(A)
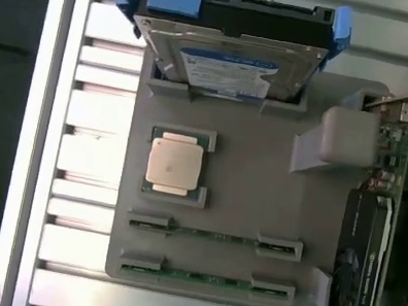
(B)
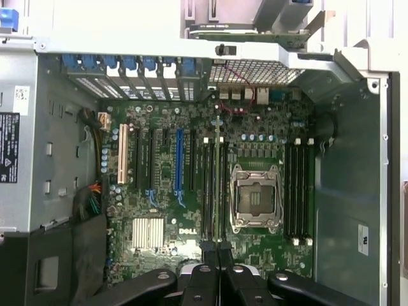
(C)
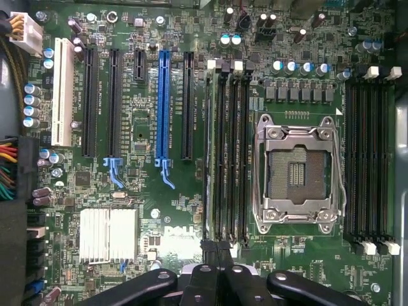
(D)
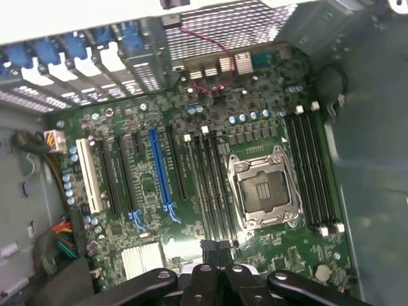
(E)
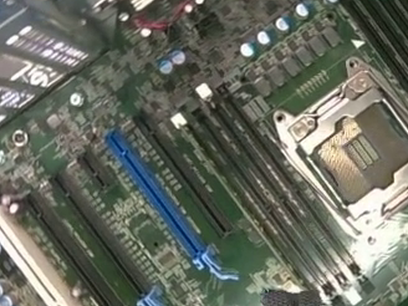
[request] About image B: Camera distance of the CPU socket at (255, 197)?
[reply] approximately 375 millimeters
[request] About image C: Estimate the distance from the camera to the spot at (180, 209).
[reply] approximately 214 millimeters
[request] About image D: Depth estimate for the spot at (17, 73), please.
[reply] approximately 189 millimeters
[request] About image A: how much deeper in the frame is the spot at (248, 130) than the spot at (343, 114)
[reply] approximately 139 millimeters
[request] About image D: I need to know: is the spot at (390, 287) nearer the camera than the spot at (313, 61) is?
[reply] yes
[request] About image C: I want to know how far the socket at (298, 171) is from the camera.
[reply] approximately 217 millimeters
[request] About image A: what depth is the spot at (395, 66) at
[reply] approximately 357 millimeters
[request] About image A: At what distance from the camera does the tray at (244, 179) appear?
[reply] approximately 346 millimeters
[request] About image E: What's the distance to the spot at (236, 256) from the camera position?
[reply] approximately 305 millimeters
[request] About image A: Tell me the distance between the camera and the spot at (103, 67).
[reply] approximately 369 millimeters
